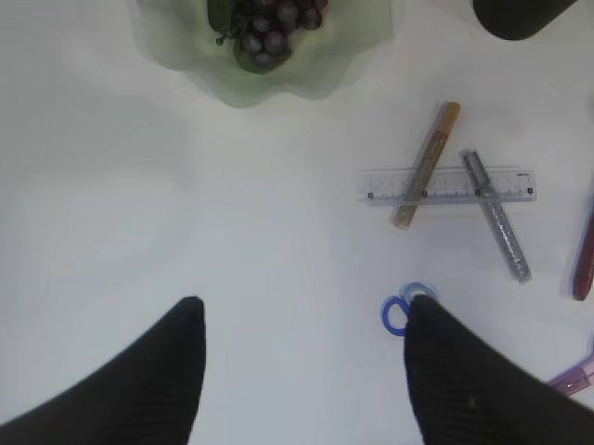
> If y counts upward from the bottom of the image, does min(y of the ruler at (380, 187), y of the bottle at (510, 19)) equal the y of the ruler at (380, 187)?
Yes
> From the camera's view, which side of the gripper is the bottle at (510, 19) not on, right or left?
Left
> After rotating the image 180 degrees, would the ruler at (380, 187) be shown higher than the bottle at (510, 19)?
Yes
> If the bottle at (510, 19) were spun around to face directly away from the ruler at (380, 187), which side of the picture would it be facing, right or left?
Right
